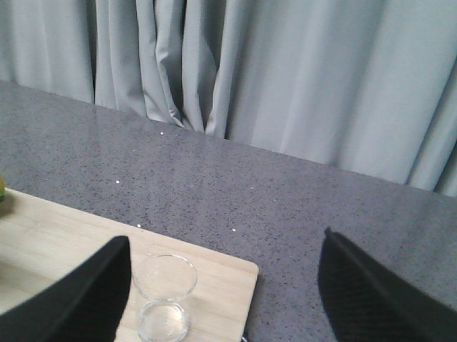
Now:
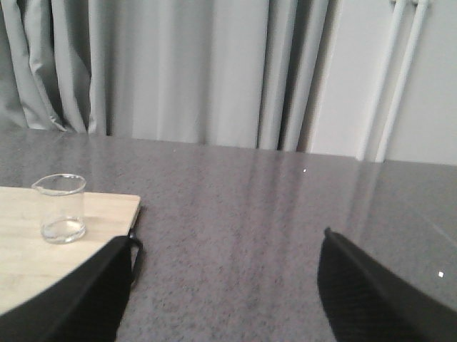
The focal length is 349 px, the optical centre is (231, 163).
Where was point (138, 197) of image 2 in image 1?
[255, 267]
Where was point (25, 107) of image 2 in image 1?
[146, 96]
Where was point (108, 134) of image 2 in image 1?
[225, 137]
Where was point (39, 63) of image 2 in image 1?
[165, 52]
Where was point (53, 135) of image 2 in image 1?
[170, 132]
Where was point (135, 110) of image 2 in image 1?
[260, 114]
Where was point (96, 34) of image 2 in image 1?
[232, 23]
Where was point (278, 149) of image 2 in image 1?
[436, 190]
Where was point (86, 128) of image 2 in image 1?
[204, 128]
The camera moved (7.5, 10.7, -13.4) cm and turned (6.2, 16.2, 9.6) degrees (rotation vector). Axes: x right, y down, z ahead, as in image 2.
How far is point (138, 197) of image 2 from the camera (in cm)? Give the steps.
Same point in image 1: (255, 267)
Lens distortion: small
Without the rotation = (255, 267) rotated by (-6.2, -16.2, -9.6) degrees = (176, 314)
Parallax in y = 314 - 197 = 117 px
Pixels from centre = 314 - 163 = 151 px
Depth = (focal length * move down - pixels from centre * move ahead) / parallax = (349 * 10.7 - 151 * (-13.4)) / 117 = (3734.3 - (-2023.4)) / 117 = 5757.7 / 117 = 49.2 cm
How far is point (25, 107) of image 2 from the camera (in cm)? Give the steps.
Same point in image 1: (146, 96)
Lens distortion: small
Without the rotation = (146, 96) rotated by (-6.2, -16.2, -9.6) degrees = (24, 154)
Parallax in y = 154 - 107 = 47 px
Pixels from centre = 154 - 163 = -9 px
Depth = (focal length * move down - pixels from centre * move ahead) / parallax = (349 * 10.7 - (-9) * (-13.4)) / 47 = (3734.3 - 120.6) / 47 = 3613.7 / 47 = 76.9 cm
